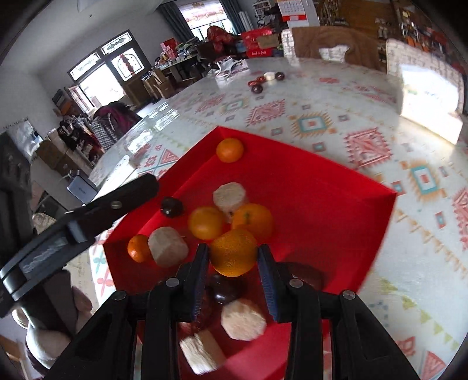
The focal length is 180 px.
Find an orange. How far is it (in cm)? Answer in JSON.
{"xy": [232, 255], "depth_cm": 10.9}
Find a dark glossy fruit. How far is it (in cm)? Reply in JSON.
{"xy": [225, 289], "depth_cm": 12.4}
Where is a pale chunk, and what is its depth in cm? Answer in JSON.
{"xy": [242, 320], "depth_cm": 10.4}
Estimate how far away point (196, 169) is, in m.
0.247
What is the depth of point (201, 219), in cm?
15.9
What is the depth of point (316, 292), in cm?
6.8
